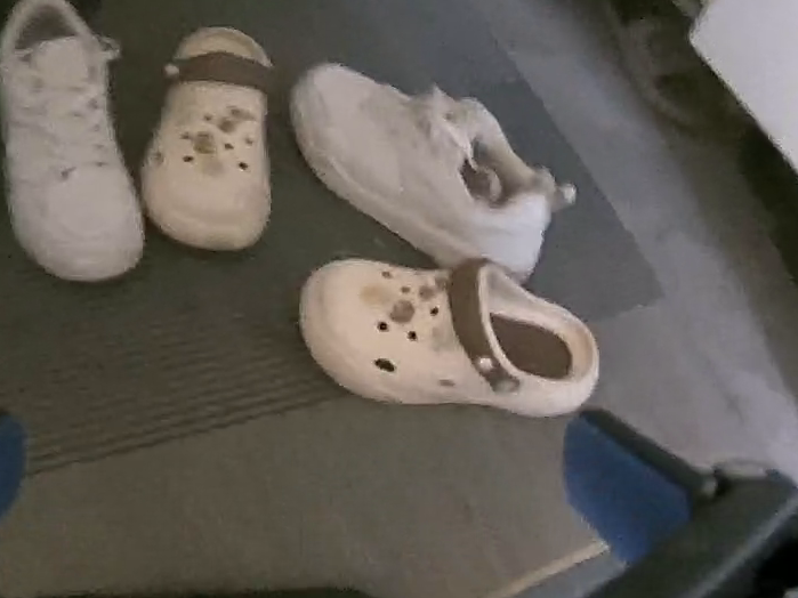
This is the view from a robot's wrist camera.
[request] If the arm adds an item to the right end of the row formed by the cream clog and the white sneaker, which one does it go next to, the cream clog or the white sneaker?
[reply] the cream clog
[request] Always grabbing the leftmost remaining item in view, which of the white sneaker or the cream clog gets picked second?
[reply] the cream clog
